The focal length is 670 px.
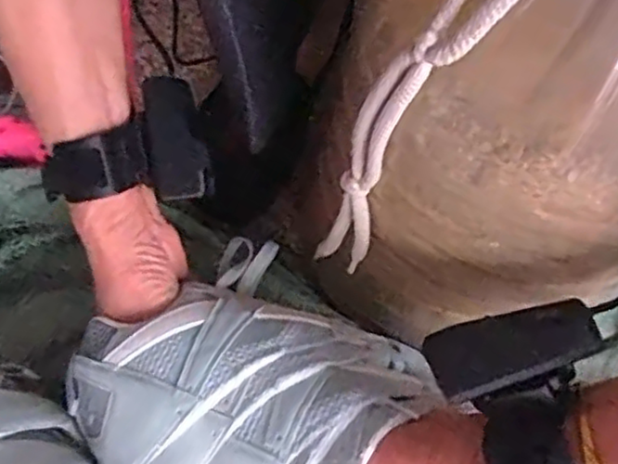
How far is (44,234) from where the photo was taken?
1.571ft

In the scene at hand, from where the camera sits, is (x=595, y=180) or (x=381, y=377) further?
(x=381, y=377)

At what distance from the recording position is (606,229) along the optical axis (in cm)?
28.5

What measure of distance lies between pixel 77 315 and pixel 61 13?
0.238 m

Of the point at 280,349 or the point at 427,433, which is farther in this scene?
the point at 280,349

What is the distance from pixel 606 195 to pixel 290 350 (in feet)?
0.564

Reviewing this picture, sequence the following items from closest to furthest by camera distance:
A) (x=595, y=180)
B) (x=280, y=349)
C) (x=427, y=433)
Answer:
(x=595, y=180), (x=427, y=433), (x=280, y=349)

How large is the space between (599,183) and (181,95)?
0.213m

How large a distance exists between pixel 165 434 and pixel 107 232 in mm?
114

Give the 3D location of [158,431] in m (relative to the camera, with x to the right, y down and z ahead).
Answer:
(-0.079, 0.103, 0.340)

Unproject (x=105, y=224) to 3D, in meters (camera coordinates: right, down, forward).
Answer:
(-0.116, -0.005, 0.364)

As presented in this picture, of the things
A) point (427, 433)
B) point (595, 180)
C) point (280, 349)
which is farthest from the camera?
point (280, 349)

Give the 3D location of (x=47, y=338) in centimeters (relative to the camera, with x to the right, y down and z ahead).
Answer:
(-19.5, 7.9, 47.7)

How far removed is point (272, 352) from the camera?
1.179ft

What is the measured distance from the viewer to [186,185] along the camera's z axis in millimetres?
368

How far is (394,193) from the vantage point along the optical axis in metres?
0.336

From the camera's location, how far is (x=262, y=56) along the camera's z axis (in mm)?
345

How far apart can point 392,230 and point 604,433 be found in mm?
135

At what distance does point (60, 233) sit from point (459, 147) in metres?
0.323

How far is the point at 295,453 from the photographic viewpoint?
0.332m

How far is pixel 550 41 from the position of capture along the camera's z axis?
24.7 centimetres

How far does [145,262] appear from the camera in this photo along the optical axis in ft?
1.226

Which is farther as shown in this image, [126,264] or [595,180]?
[126,264]
